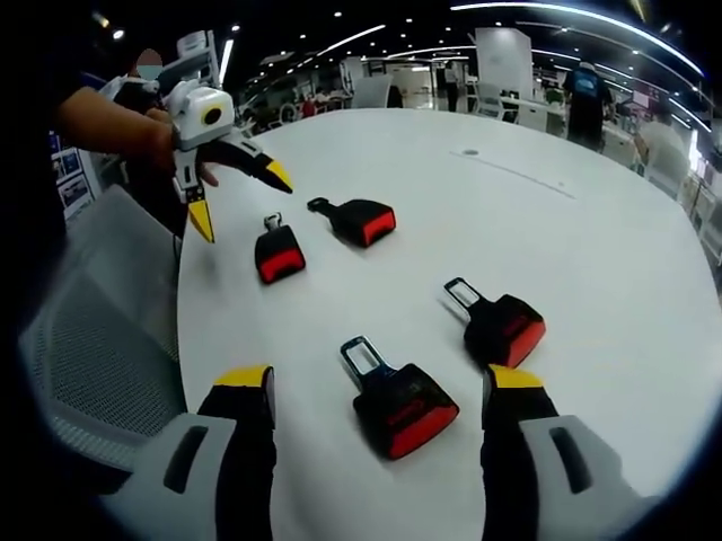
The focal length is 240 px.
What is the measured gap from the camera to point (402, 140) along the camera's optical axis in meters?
0.61

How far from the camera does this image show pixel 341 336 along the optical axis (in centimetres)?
18.5

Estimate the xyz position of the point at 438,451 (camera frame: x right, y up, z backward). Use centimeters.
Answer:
(4.3, -11.4, -10.9)

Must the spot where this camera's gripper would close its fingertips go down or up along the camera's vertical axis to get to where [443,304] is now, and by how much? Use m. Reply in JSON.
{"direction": "up", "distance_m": 0.029}

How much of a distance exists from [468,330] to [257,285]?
0.21 meters

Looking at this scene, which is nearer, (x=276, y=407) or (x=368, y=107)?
(x=276, y=407)

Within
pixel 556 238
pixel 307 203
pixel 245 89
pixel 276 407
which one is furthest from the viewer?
pixel 245 89

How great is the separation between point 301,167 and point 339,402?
1.795ft

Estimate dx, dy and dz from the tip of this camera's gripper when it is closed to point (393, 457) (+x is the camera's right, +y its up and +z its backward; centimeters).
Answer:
(1.0, -4.8, 2.2)

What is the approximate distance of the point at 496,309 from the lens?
5.92 inches

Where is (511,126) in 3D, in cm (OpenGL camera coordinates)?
(62.1, 60.3, -76.9)

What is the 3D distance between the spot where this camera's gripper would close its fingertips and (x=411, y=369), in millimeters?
22

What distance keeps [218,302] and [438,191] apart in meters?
0.34

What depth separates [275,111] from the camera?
409.8 cm

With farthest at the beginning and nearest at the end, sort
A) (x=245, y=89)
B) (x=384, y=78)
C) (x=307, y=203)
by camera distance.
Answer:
1. (x=245, y=89)
2. (x=384, y=78)
3. (x=307, y=203)

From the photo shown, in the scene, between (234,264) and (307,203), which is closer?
(234,264)

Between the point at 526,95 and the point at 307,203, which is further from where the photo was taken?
the point at 526,95

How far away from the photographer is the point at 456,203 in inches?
12.31

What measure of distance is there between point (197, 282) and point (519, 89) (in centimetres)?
479.3

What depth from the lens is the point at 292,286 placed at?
0.23 meters

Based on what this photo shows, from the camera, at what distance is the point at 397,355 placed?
0.17 metres

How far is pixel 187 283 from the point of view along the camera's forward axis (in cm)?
26.9

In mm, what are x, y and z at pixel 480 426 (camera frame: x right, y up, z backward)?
(71, -103, -115)

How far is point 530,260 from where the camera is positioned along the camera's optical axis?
0.695 feet

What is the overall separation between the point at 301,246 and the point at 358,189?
15.8 cm

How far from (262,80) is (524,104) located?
5971 mm

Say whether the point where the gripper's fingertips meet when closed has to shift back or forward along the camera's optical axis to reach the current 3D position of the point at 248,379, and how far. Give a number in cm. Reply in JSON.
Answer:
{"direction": "back", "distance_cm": 4.0}
